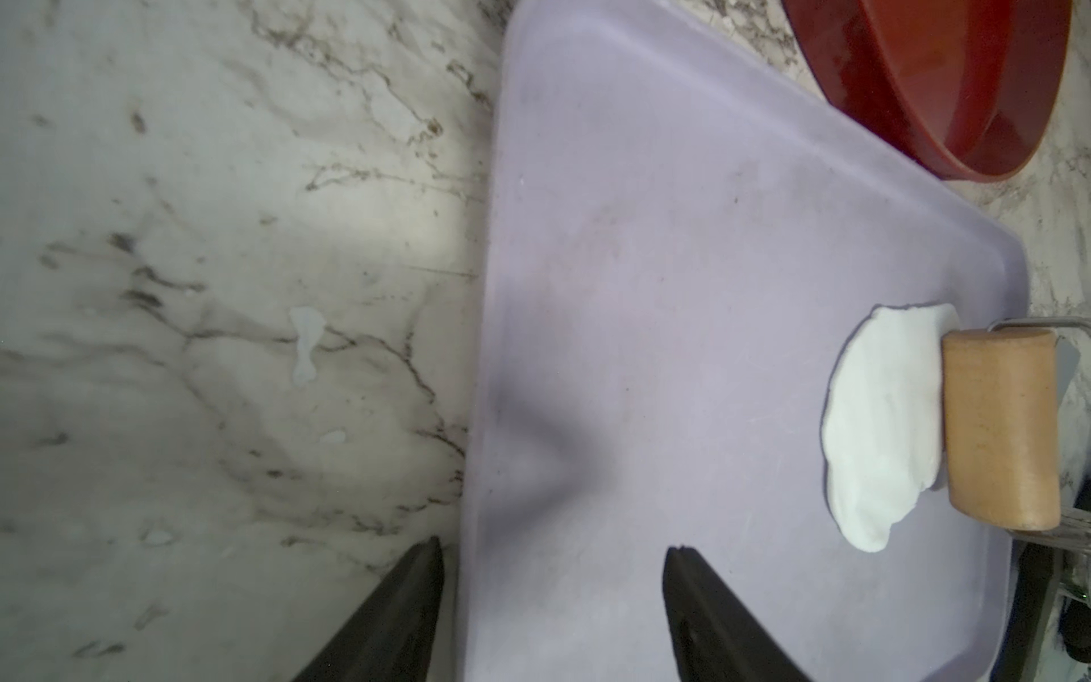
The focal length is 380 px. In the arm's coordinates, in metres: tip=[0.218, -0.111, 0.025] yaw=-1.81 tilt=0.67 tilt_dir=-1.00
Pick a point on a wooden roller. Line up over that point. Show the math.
Wooden roller: at (998, 365)
Spot straight below the gripper: (525, 537)
Error right in the picture: about 0.253 m
Error up in the picture: about 0.041 m
Picture right, in the arm's axes = (cos(yaw), sin(yaw)) = (cos(-1.81), sin(-1.81)) = (-0.237, -0.972)
Picture up, in the arm's axes = (-sin(yaw), cos(yaw)) = (0.972, -0.237)
Move = error right * picture right + error up * picture up = 0.253 * (-0.237, -0.972) + 0.041 * (0.972, -0.237) = (-0.020, -0.256) m
Goal = tip + move = (0.218, -0.111) + (-0.020, -0.256) = (0.198, -0.367) m
Distance to move = sqrt((-0.020)^2 + (-0.256)^2) = 0.257 m
Already lined up (within 0.02 m)? 0.257 >= 0.02, so no
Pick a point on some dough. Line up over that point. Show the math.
Dough: at (884, 401)
Spot straight below the gripper: (525, 537)
Error right in the picture: about 0.196 m
Error up in the picture: about 0.024 m
Picture right, in the arm's axes = (cos(yaw), sin(yaw)) = (cos(-1.81), sin(-1.81)) = (-0.237, -0.972)
Picture up, in the arm's axes = (-sin(yaw), cos(yaw)) = (0.972, -0.237)
Move = error right * picture right + error up * picture up = 0.196 * (-0.237, -0.972) + 0.024 * (0.972, -0.237) = (-0.023, -0.196) m
Goal = tip + move = (0.218, -0.111) + (-0.023, -0.196) = (0.195, -0.307) m
Distance to move = sqrt((-0.023)^2 + (-0.196)^2) = 0.197 m
Already lined up (within 0.02 m)? 0.197 >= 0.02, so no
